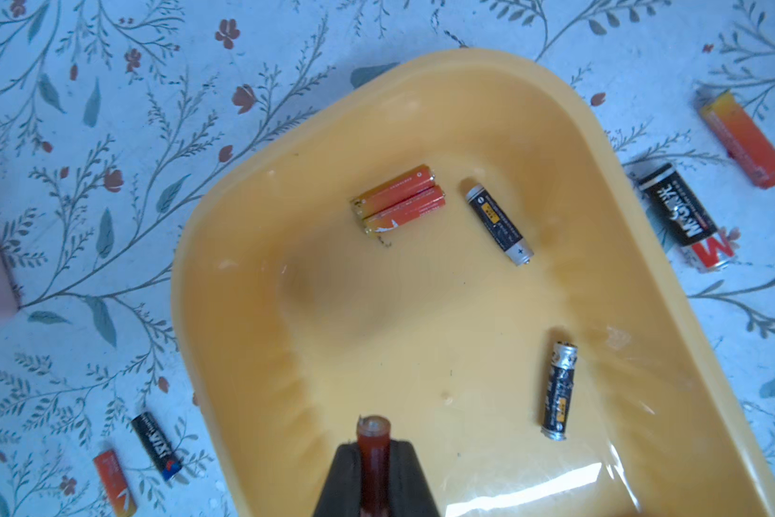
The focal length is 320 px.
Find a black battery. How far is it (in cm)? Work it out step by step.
Position in the image: (560, 385)
Endpoints: (552, 439), (566, 342)
Size in pixels = √((566 − 552)² + (439 − 342)²) = 98 px
Physical size ≈ 4.4 cm
Depth = focal length × physical size ÷ size in pixels = 320 × 4.4 ÷ 98 = 14.4 cm
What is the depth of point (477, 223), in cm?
16.2
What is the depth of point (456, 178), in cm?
16.4
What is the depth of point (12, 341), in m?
0.233
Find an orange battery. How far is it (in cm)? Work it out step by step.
Position in the image: (425, 201)
Endpoints: (366, 231), (443, 193)
Size in pixels = √((443 − 366)² + (231 − 193)²) = 86 px
Physical size ≈ 4.4 cm
Depth = focal length × physical size ÷ size in pixels = 320 × 4.4 ÷ 86 = 16.4 cm
